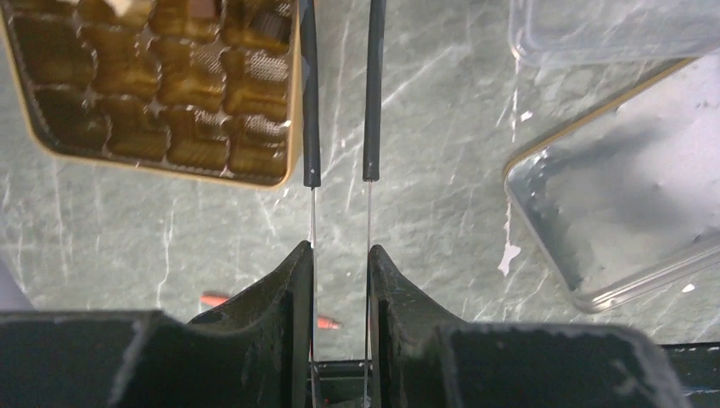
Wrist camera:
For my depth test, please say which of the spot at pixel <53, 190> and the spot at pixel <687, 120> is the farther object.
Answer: the spot at pixel <53, 190>
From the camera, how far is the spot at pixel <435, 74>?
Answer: approx. 274 mm
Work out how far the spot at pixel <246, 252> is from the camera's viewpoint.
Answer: approx. 353 mm
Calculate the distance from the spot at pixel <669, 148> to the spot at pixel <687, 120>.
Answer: approx. 23 mm
